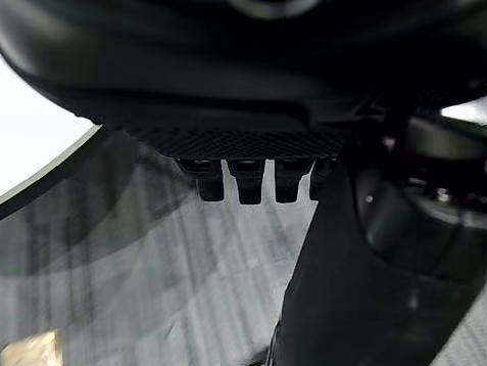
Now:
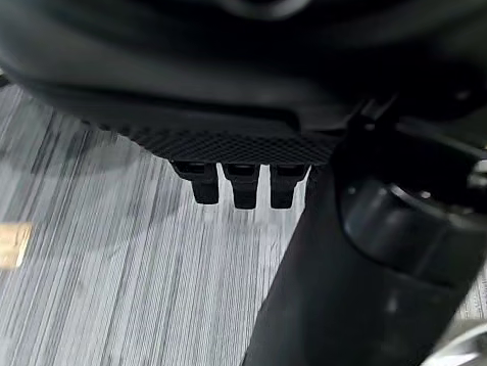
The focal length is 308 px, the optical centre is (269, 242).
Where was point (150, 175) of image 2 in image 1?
[172, 240]
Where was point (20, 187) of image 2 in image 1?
[22, 295]
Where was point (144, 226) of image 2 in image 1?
[189, 293]
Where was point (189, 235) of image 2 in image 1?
[242, 286]
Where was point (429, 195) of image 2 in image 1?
on the gripper
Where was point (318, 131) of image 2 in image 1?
on the gripper
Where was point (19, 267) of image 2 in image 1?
out of view
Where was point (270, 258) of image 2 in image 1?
hidden
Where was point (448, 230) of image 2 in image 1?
on the gripper
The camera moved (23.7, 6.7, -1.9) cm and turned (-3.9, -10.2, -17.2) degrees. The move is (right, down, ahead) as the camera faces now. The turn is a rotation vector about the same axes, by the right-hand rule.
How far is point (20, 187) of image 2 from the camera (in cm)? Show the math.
In image 1: (22, 295)
Lens distortion: small
Without the rotation = (22, 295) rotated by (3.9, 10.2, 17.2) degrees = (100, 210)
Disparity in x = 100 - 20 = 80 px
Pixels from centre = 100 - 269 = -169 px
Depth = (focal length * move right - pixels from centre * move ahead) / disparity = (308 * 23.7 - (-169) * (-1.9)) / 80 = (7299.6 - 321.1) / 80 = 6978.5 / 80 = 87.2 cm
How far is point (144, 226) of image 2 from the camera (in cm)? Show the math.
In image 1: (189, 293)
Lens distortion: small
Without the rotation = (189, 293) rotated by (3.9, 10.2, 17.2) degrees = (237, 254)
Disparity in x = 237 - 144 = 93 px
Pixels from centre = 237 - 269 = -32 px
Depth = (focal length * move right - pixels from centre * move ahead) / disparity = (308 * 23.7 - (-32) * (-1.9)) / 93 = (7299.6 - 60.8) / 93 = 7238.8 / 93 = 77.8 cm
